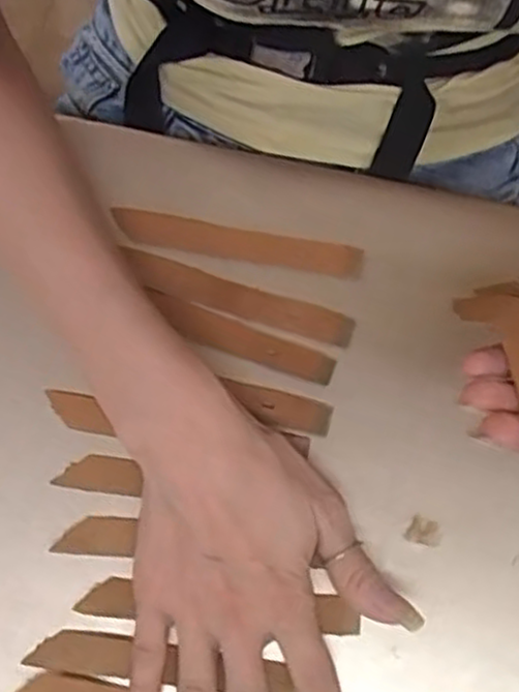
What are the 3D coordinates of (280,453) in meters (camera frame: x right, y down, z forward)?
(0.009, 0.047, 0.335)

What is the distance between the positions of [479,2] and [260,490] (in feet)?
0.693

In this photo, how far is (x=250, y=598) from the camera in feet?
1.062

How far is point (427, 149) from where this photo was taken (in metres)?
0.447

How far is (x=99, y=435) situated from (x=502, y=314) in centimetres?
19.1

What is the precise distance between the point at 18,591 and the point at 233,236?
19.9 cm

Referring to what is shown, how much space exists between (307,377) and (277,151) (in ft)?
0.493

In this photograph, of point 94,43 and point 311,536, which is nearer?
point 311,536

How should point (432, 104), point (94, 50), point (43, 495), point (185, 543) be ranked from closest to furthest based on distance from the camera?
point (185, 543) < point (43, 495) < point (432, 104) < point (94, 50)

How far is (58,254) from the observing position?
0.326 metres

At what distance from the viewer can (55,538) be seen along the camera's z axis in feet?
1.156

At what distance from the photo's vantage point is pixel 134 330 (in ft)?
1.048

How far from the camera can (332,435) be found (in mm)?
362

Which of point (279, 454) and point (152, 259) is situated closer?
point (279, 454)

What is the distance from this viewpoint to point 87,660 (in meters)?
0.340

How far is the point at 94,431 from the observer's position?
36.0cm

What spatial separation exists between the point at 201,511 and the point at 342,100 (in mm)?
242

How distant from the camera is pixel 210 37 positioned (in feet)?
1.373

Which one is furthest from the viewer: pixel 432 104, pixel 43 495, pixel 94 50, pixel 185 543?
pixel 94 50

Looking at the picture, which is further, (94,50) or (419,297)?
(94,50)

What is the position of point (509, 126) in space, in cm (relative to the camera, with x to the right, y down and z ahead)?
(15.3, -13.4, 46.5)

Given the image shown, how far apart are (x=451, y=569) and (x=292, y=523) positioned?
0.268ft

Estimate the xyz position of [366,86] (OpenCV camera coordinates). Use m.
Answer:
(0.059, -0.144, 0.421)
